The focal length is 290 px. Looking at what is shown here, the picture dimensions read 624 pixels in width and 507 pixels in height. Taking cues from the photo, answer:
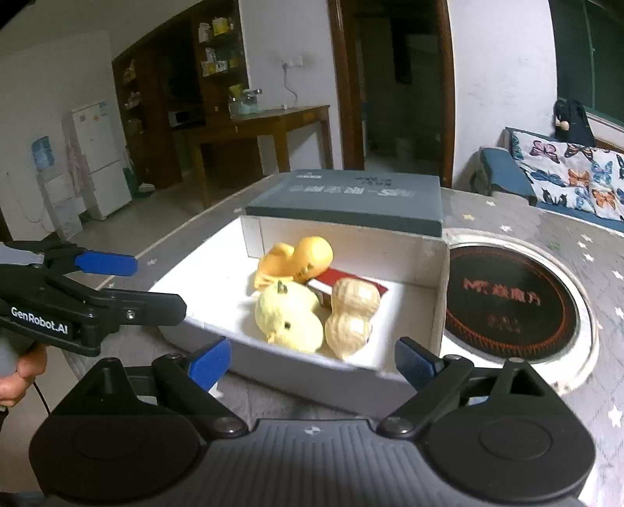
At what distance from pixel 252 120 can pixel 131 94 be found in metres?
2.893

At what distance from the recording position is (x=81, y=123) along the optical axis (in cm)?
218.2

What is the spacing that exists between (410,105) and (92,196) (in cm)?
416.1

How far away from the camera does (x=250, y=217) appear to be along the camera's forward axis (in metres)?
0.386

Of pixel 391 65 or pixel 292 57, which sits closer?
pixel 292 57

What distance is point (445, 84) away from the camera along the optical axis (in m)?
1.542

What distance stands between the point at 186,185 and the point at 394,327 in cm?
366.7

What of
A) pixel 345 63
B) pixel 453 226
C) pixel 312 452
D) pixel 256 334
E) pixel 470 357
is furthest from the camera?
pixel 345 63

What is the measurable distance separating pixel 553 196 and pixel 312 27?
2064 millimetres

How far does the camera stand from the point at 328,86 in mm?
1929

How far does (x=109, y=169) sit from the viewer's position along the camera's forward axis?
8.971 feet

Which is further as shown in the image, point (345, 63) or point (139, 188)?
point (139, 188)

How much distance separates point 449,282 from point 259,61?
2.504 metres

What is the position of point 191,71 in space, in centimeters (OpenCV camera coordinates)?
(-161.2, -261.1, 300.1)

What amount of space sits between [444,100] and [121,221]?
130.31 inches

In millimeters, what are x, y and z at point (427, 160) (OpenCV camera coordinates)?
(1455, -1318, 3238)

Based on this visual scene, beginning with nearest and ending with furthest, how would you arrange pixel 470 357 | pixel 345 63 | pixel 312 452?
pixel 312 452 → pixel 470 357 → pixel 345 63

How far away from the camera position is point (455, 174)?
1.898m

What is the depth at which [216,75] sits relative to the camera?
7.740 feet

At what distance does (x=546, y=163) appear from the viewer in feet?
4.131

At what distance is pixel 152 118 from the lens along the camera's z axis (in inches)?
116.57

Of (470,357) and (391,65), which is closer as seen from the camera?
(470,357)

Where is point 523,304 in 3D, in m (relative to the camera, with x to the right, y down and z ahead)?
(0.266, 0.048, 0.288)
